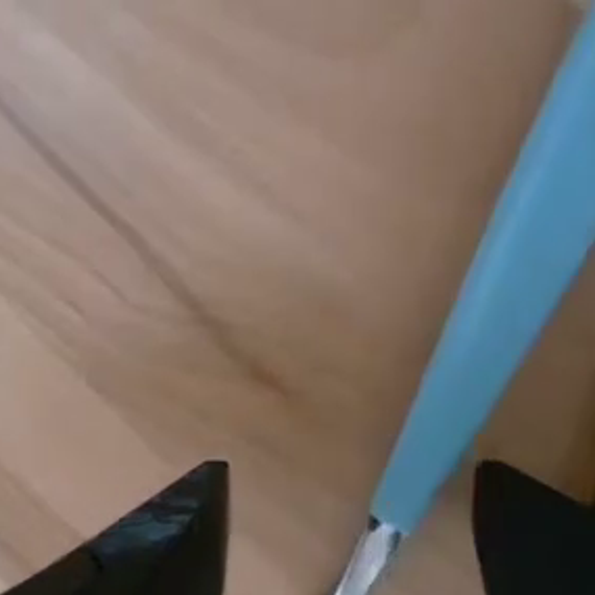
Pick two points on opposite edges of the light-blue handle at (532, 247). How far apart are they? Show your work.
Physical size ≈ 1.2 cm
Endpoints: (490, 224), (574, 271)
Apparent size = √((574 − 490)² + (271 − 224)²) = 96 px
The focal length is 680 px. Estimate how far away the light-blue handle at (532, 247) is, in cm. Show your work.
Depth = focal length × physical size / apparent size = 680 × 1.2 / 96 = 8.5 cm
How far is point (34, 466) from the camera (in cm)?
12.1
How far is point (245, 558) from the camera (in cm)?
11.5
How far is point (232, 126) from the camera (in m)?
0.098
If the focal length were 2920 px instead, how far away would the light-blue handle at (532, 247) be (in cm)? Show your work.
Depth = focal length × physical size / apparent size = 2920 × 1.2 / 96 = 36.5 cm
